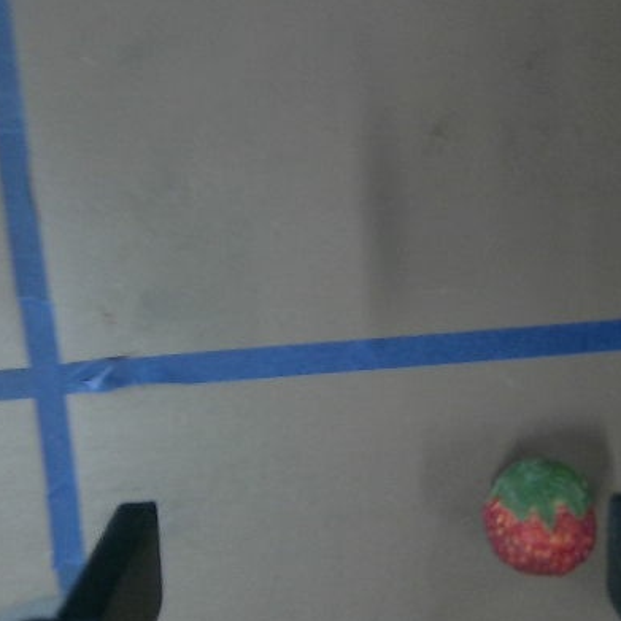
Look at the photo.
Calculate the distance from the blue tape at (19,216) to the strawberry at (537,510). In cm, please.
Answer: about 17.1 cm
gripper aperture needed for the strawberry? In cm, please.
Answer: about 3.1 cm
